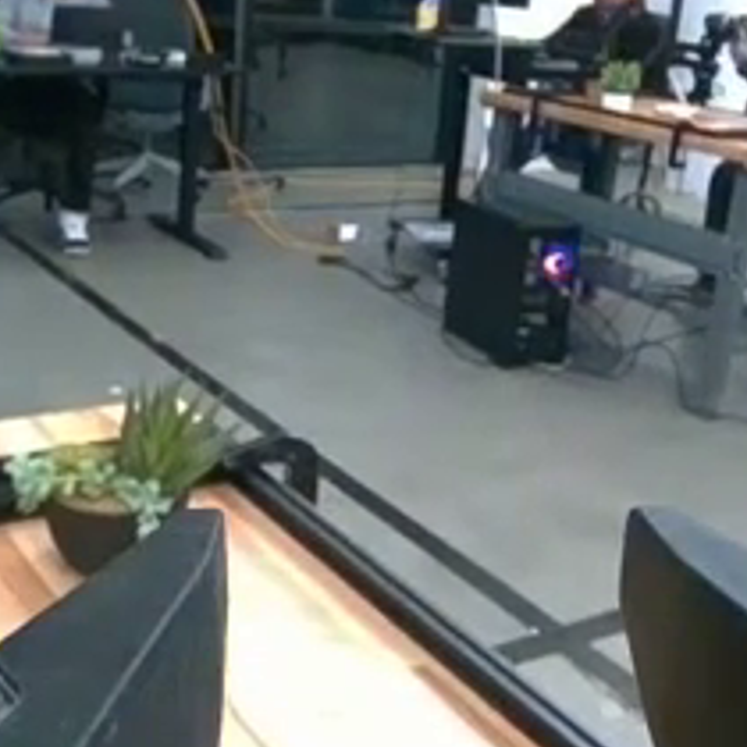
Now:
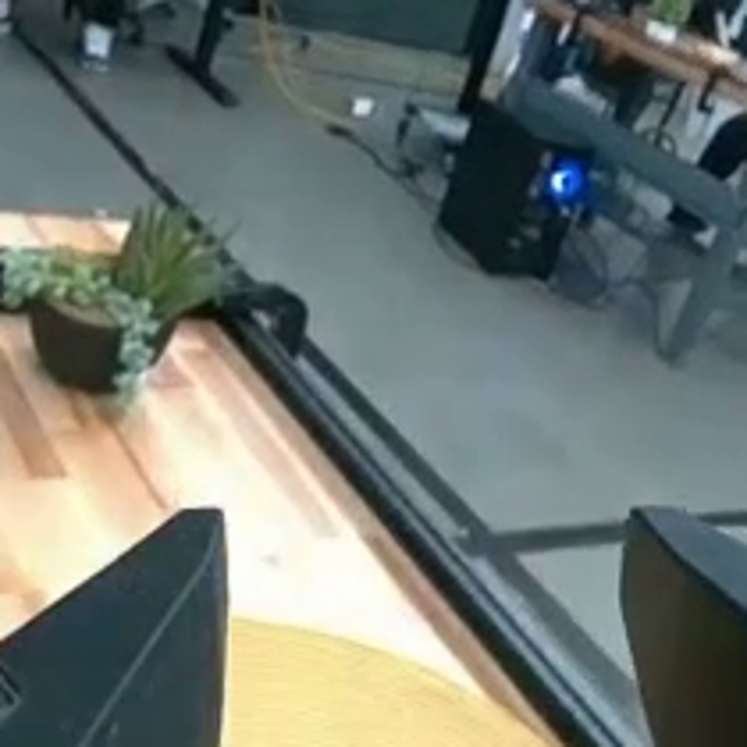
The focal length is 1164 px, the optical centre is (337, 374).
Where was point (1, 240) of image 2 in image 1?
[6, 448]
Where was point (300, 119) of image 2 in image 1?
[290, 256]
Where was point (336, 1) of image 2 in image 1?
[302, 138]
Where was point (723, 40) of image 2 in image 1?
[680, 96]
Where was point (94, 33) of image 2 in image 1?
[69, 220]
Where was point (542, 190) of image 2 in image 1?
[538, 275]
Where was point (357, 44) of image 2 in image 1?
[330, 174]
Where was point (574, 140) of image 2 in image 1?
[556, 220]
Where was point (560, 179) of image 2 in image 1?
[553, 262]
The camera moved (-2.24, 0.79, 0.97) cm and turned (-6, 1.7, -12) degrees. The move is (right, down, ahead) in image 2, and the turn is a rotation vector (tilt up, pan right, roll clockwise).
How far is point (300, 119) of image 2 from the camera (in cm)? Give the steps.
Match in image 1: (290, 256)
Lens distortion: small
Corrected for the turn = (290, 256) rotated by (6, -1.7, 12) degrees = (293, 121)
Disparity in x = 293 − 300 = -7 px, too small to triangulate
Depth ≈ 472.0 cm
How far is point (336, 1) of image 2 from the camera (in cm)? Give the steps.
Match in image 1: (302, 138)
Lens distortion: small
Corrected for the turn = (302, 138) rotated by (6, -1.7, 12) degrees = (330, 3)
Disparity in x = 330 − 336 = -6 px, too small to triangulate
Depth ≈ 529.7 cm
